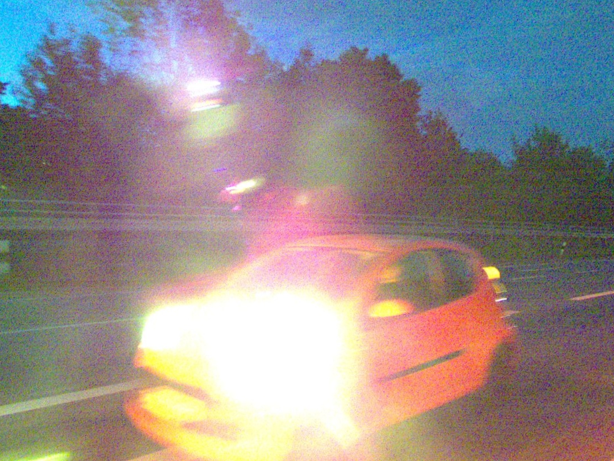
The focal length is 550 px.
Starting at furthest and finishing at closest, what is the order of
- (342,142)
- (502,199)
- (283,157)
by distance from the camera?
1. (502,199)
2. (342,142)
3. (283,157)

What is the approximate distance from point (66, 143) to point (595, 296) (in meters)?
15.8

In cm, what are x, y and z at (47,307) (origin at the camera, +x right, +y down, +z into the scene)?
(-489, 140, 990)

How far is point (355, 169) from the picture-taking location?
27.7 metres

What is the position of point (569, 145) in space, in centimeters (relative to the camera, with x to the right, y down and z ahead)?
(2299, -725, 5199)

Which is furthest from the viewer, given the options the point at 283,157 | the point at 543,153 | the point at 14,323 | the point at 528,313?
the point at 543,153

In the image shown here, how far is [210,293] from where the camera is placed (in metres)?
4.36

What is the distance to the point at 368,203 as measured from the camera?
28.6 metres

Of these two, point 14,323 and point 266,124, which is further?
point 266,124

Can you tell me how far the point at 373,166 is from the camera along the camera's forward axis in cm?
2835

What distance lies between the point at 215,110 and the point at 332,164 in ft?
22.3

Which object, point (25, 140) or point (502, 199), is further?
point (502, 199)

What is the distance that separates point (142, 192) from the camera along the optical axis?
1969 centimetres

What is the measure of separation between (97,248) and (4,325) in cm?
702

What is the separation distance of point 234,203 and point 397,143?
9812mm

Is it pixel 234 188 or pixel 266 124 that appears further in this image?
pixel 266 124

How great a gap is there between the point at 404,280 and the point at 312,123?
73.1 ft

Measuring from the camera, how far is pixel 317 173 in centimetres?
3006

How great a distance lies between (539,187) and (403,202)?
1844 cm

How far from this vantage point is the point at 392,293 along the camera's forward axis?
4.56 meters

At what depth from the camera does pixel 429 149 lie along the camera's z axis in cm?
3016

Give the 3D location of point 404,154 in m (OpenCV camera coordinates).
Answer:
(4.77, -3.64, 28.38)

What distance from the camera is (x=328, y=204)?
26.7 m
